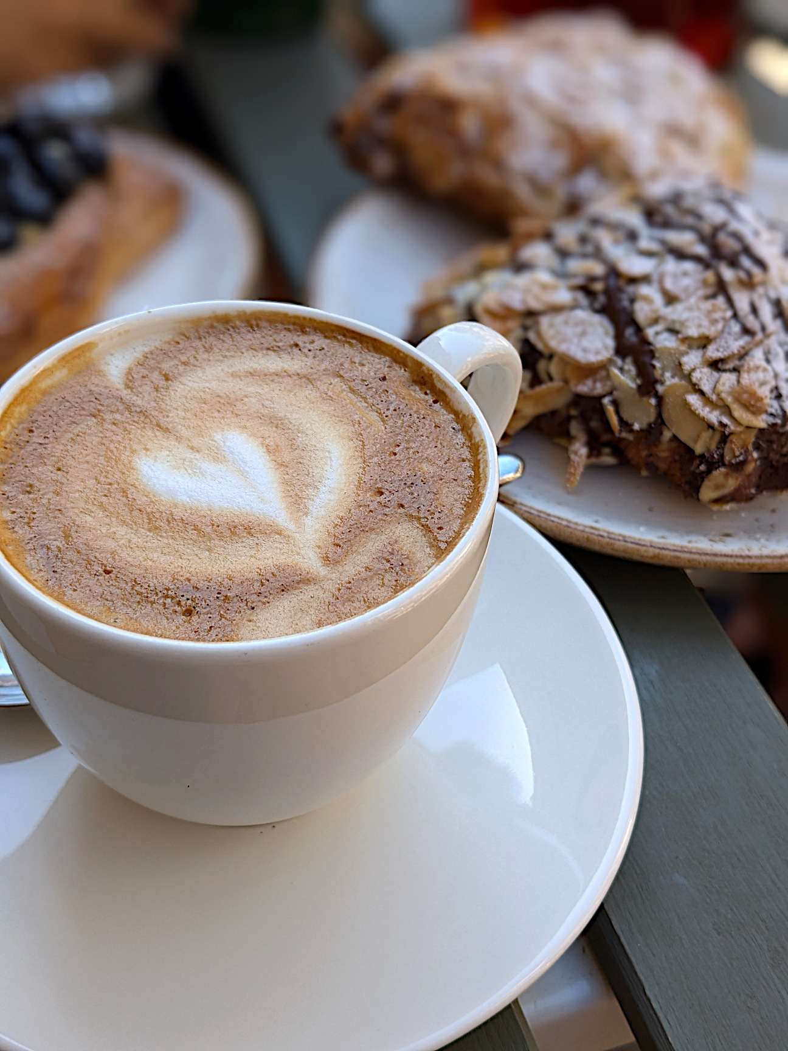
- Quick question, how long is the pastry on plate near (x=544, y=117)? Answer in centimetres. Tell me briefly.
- close to 13.6 centimetres
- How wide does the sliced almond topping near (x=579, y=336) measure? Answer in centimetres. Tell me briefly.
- The sliced almond topping near (x=579, y=336): about 1.3 centimetres.
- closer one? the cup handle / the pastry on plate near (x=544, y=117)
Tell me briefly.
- The cup handle, by the look of it.
